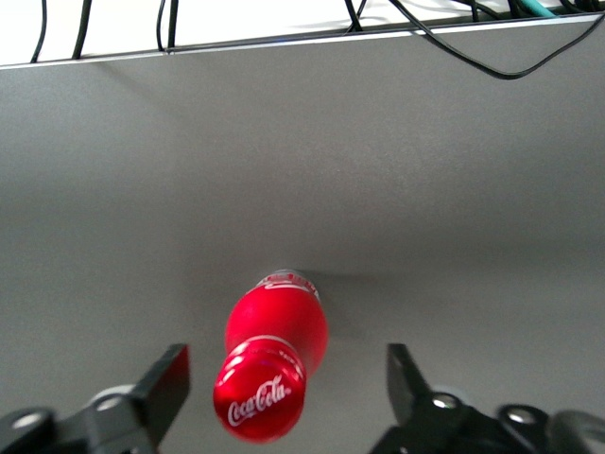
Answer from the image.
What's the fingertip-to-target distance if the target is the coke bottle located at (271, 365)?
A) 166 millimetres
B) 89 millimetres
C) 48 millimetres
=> C
